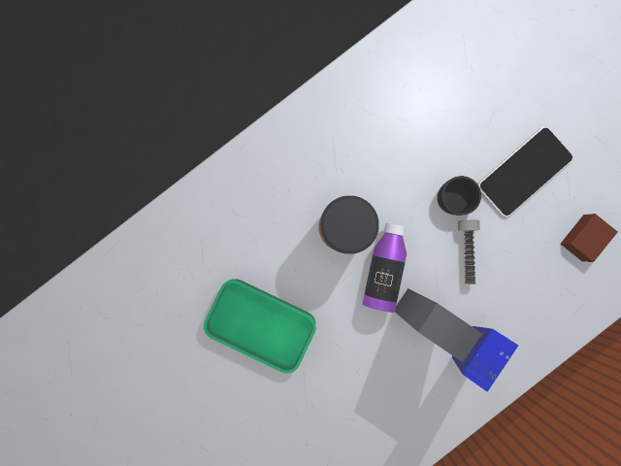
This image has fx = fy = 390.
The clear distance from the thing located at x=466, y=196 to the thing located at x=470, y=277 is 0.8 centimeters.
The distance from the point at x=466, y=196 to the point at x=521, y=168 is 9.3 centimeters.
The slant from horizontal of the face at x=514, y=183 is 0 degrees.
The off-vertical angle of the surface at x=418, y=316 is 0 degrees.
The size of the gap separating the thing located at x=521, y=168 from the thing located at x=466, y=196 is 1.4 centimeters.
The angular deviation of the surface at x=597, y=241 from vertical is 90 degrees.
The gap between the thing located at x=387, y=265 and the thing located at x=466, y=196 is 6.3 centimeters.
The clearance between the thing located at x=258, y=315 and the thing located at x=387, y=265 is 7.4 centimeters.
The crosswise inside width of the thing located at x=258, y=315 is 8.4 centimeters.
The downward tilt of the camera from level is 89 degrees.
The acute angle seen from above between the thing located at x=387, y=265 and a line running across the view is 78 degrees.
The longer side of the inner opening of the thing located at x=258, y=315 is 14.6 centimeters.
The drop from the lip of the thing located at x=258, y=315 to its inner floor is 1.6 centimeters.
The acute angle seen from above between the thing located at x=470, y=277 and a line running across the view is 89 degrees.
